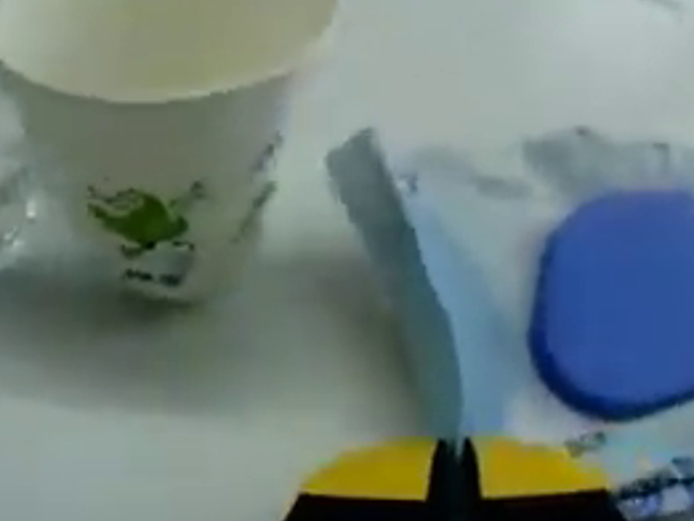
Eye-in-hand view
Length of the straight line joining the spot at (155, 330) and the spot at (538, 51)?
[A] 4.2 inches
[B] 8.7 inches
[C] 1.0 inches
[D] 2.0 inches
B
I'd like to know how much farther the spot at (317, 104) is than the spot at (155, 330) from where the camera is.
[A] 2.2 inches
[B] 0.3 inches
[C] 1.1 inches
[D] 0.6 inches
A
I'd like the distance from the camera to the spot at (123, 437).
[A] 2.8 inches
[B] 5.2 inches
B
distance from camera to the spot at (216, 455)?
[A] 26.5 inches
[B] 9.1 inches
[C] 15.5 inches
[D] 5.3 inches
D
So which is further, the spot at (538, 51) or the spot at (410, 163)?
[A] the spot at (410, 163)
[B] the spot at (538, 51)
B
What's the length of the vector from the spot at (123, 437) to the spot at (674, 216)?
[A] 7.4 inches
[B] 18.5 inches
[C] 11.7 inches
A
